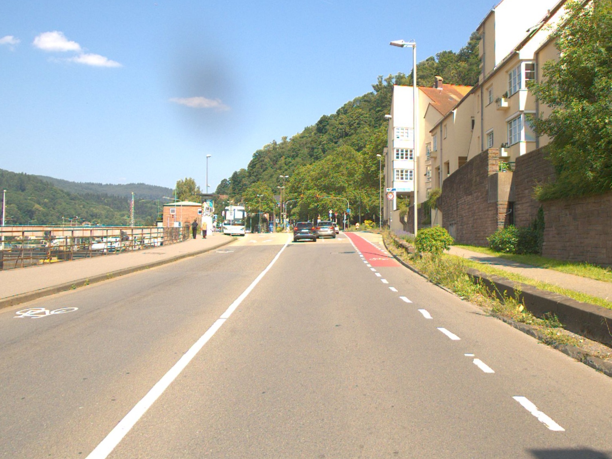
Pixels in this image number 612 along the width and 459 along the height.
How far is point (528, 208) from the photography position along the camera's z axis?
2565 centimetres

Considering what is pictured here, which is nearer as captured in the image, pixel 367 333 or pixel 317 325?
pixel 367 333

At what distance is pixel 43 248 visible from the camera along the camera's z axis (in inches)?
826

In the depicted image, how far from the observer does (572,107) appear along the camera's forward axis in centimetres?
1579

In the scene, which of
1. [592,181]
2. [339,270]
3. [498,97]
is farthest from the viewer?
[498,97]

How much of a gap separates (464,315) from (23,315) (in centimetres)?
770

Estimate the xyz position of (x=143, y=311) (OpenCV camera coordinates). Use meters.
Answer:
(-2.84, 1.37, 11.45)

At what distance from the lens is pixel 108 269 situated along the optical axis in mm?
20727

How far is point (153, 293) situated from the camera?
14712 mm

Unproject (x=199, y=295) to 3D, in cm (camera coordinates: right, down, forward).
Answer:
(-231, 138, 1426)

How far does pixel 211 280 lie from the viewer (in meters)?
18.0

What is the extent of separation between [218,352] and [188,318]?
9.36 feet

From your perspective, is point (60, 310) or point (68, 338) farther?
point (60, 310)

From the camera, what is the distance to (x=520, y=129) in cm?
3508

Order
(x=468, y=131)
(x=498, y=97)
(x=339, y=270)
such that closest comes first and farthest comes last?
1. (x=339, y=270)
2. (x=498, y=97)
3. (x=468, y=131)

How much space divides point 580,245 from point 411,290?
685cm

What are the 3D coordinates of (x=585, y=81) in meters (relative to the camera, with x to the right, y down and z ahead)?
(7.21, -3.64, 16.52)

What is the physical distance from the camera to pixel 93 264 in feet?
72.7

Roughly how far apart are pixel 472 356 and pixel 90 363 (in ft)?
14.6

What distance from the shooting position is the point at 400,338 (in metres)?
8.86

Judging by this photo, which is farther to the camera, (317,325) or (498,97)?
(498,97)

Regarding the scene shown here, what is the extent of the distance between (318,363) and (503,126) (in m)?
33.4

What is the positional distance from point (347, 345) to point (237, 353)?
56.5 inches
